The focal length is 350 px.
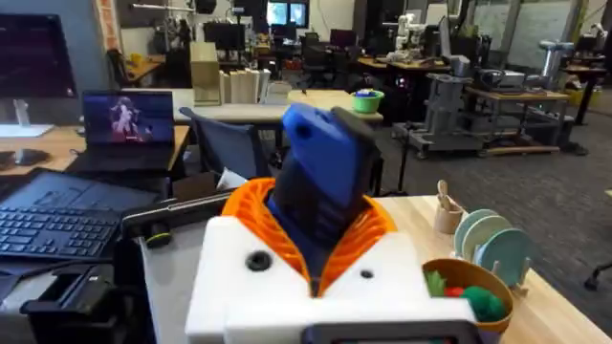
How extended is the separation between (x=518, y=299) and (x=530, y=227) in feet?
7.818

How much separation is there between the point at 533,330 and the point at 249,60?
14.647 feet

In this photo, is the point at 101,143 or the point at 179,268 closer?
the point at 179,268

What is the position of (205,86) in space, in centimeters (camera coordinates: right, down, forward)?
(-68.0, -52.0, 226.2)

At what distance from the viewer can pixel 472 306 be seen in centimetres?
48.8

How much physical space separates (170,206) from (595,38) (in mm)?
6259

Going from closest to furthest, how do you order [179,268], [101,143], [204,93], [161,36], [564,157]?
1. [179,268]
2. [101,143]
3. [204,93]
4. [564,157]
5. [161,36]

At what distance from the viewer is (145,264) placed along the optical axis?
288mm

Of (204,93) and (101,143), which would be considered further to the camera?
(204,93)

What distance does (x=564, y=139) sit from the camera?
4531 millimetres

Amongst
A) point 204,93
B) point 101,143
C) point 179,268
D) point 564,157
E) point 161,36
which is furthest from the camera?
point 161,36

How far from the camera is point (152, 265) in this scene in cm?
29.0

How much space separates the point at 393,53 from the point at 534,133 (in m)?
2.212

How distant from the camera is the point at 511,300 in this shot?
49.5cm

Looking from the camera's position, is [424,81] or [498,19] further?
[498,19]

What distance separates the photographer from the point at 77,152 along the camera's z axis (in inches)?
53.15

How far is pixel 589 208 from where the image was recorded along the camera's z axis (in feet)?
9.761

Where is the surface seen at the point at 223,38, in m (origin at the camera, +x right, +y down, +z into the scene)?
(-1.083, -1.596, 4.354)

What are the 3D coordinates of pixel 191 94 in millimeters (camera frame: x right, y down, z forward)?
(-852, -523, 2516)

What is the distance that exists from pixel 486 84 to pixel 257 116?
10.358 ft

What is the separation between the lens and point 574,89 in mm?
5158

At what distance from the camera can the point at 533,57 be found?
4.665 metres

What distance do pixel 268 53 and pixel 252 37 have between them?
35.9 cm
